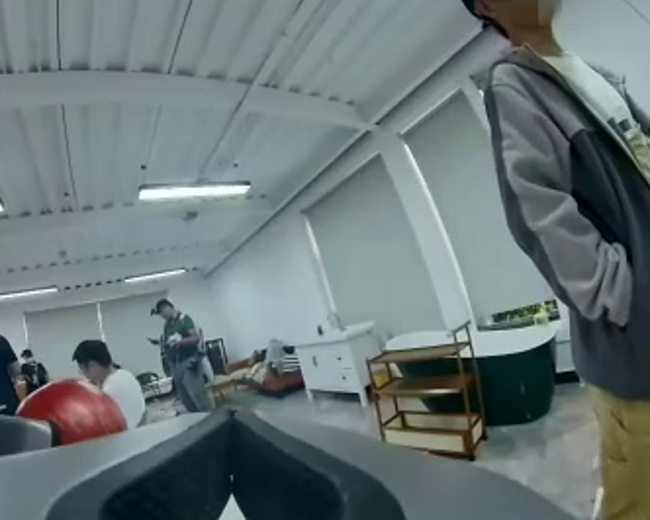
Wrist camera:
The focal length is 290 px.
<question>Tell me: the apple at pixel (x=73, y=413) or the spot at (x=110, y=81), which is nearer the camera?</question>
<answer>the apple at pixel (x=73, y=413)</answer>
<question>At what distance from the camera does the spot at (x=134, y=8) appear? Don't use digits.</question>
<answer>one hundred nine centimetres</answer>
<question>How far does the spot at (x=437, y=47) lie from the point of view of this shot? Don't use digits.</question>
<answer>two hundred twenty-one centimetres</answer>
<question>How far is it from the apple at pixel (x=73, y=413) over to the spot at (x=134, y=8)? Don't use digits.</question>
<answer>one hundred ninety-three centimetres</answer>
